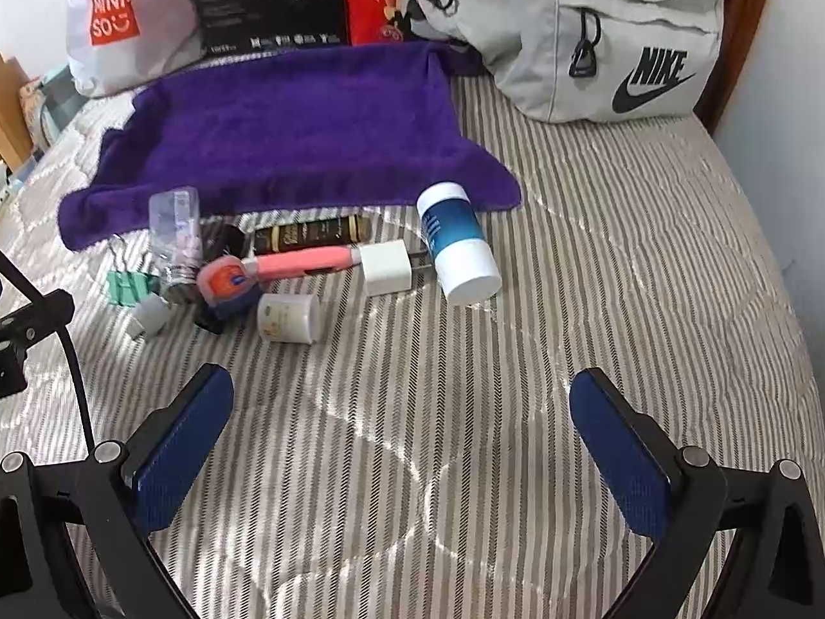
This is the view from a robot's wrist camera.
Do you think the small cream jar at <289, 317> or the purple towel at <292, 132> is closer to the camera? the small cream jar
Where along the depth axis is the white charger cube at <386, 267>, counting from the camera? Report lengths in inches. 9.2 in
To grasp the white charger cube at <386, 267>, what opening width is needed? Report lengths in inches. 1.1 in
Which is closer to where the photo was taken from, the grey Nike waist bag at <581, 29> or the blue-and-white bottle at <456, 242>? the blue-and-white bottle
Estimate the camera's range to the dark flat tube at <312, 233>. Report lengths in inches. 10.5 in
